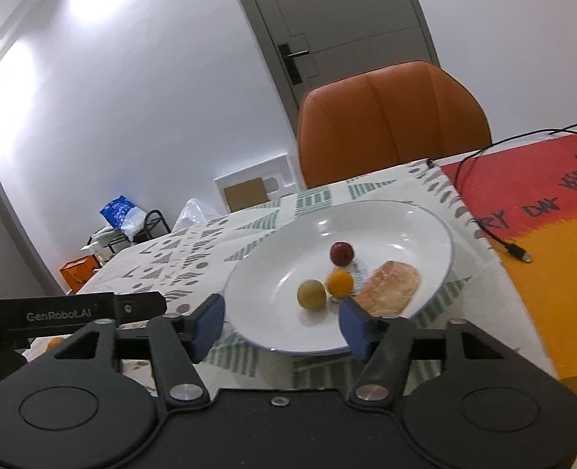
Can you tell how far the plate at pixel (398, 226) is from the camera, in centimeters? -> about 30.3 centimeters
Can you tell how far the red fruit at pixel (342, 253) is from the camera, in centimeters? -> about 30.8 centimeters
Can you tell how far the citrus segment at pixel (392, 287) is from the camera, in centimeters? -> about 23.9 centimeters
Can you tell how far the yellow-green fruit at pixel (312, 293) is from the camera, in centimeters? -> about 26.1 centimeters
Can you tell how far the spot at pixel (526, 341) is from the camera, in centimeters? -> about 15.3 centimeters
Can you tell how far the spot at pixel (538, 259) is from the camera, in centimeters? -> about 21.7 centimeters
